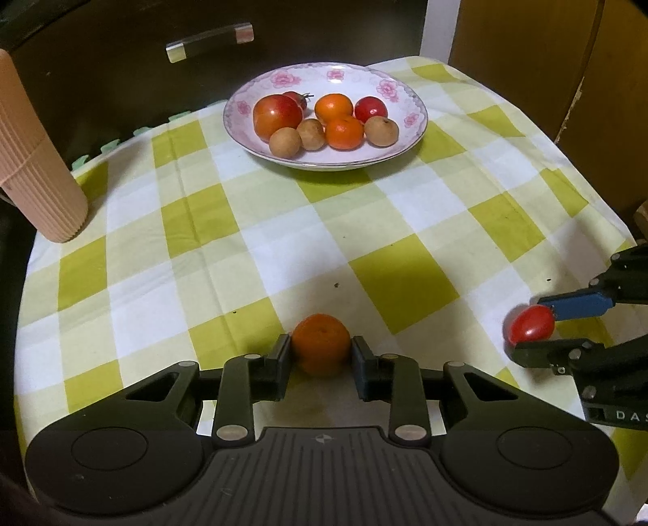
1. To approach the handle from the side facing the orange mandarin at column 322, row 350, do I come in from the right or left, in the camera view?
right
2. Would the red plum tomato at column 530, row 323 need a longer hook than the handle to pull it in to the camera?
no
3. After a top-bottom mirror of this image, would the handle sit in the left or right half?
left
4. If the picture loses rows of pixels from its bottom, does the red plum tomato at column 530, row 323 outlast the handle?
no
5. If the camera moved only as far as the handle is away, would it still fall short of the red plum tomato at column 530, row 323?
no
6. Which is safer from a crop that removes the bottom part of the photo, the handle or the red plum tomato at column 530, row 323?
the handle
